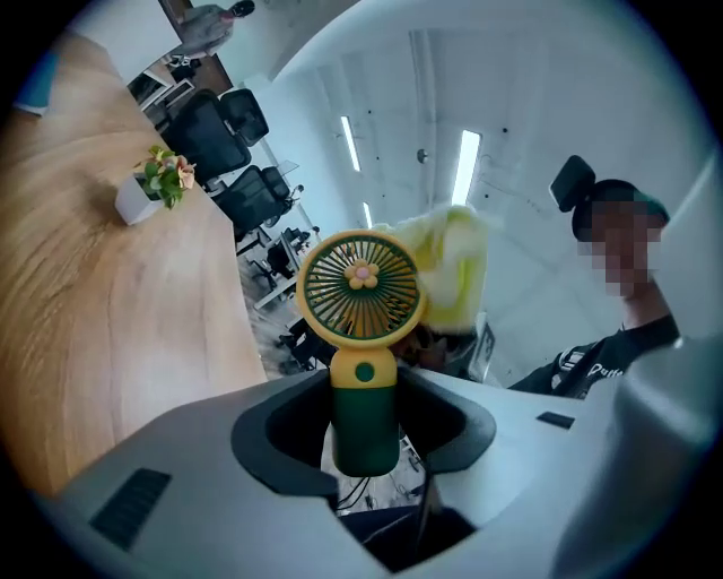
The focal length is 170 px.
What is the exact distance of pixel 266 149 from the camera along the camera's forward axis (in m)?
3.093

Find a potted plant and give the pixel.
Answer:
(159,181)

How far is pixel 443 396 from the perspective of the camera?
66mm

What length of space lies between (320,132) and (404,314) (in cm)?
535.2

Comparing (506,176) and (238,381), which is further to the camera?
(506,176)

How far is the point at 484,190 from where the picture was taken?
218.9 cm

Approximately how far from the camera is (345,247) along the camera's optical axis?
0.342ft

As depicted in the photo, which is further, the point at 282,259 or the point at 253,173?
the point at 282,259

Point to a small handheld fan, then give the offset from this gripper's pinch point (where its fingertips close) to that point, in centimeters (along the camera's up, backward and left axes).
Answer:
(362, 290), offset (5.2, 0.9, 0.8)

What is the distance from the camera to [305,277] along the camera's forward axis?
10.1 centimetres

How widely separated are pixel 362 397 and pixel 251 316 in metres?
2.266

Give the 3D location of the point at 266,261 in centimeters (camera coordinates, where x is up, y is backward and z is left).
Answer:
(48.0, -294.9, 178.9)

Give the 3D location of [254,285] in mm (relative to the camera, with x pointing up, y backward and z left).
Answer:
(29, -2470, 1699)

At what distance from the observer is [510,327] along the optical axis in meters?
3.111

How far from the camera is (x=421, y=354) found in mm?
145

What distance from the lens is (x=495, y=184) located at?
1968mm

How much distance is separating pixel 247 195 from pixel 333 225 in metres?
4.704

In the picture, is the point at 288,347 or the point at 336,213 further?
the point at 336,213

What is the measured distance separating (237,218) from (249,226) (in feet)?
0.433
